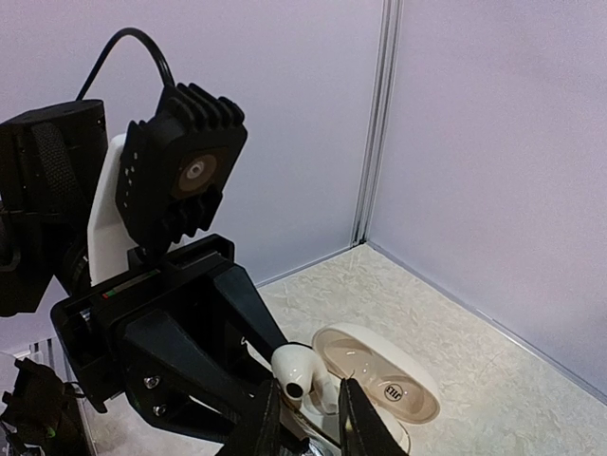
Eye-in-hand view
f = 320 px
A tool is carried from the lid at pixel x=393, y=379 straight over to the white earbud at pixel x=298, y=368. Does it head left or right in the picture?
left
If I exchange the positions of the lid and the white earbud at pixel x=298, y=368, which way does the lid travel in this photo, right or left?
left
